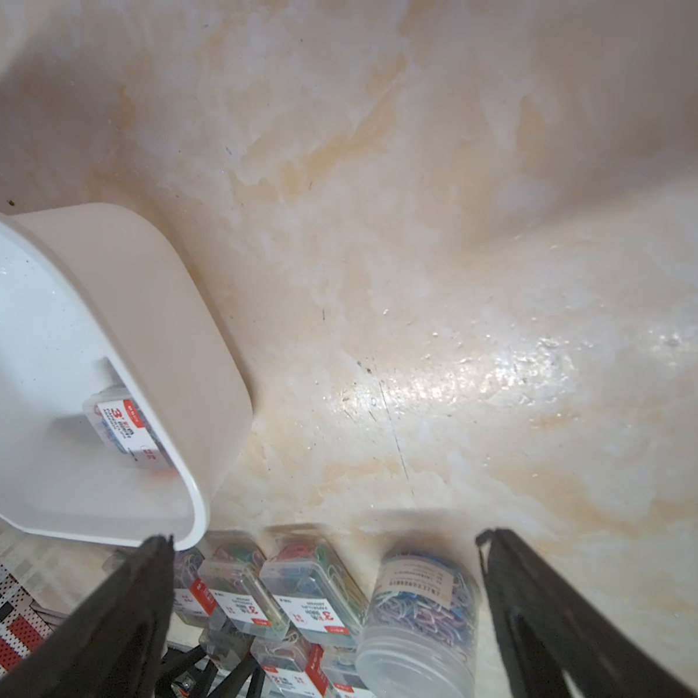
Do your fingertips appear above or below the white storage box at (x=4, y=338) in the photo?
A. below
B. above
A
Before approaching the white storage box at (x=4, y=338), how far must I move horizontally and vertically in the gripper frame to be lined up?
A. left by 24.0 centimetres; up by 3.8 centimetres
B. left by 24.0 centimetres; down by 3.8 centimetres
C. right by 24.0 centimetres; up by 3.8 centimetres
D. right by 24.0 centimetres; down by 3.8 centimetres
B
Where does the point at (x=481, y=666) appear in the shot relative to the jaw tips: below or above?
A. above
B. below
B
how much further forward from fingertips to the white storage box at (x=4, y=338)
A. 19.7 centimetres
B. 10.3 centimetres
A
